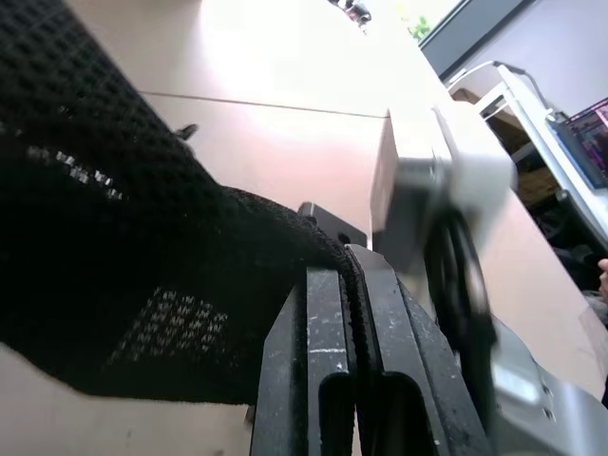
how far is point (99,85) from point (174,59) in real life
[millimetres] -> around 247 mm
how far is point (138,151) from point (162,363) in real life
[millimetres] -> around 56 mm
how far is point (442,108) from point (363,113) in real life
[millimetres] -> around 294 mm
